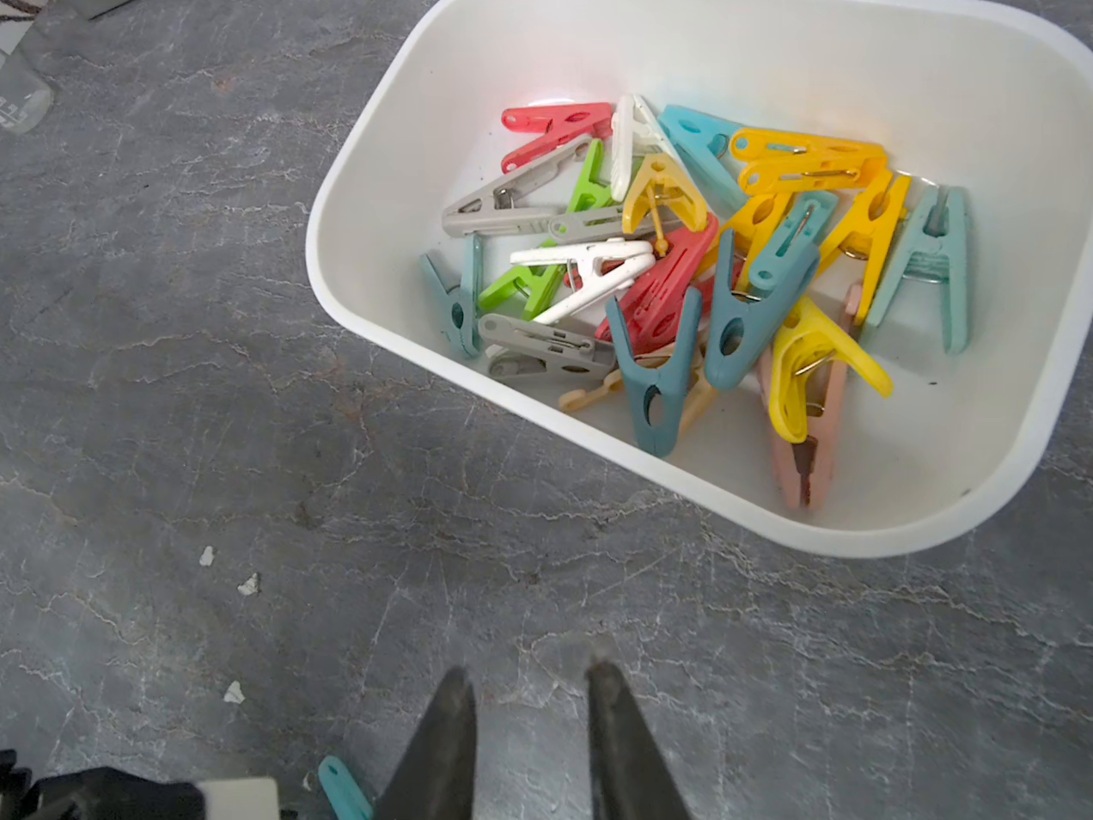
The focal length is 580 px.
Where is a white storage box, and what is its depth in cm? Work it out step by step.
Location: (991, 105)
Endpoints: (409, 37), (1075, 361)
Apparent size = √((1075 − 409)² + (361 − 37)²) = 741 px
Real size ≈ 24.5 cm
Depth = focal length × real size ÷ apparent size = 580 × 24.5 ÷ 741 = 19.2 cm
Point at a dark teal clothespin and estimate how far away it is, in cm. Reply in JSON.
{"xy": [458, 298], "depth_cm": 26.2}
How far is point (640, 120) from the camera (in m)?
0.261
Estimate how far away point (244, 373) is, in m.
0.308
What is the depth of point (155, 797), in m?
0.104
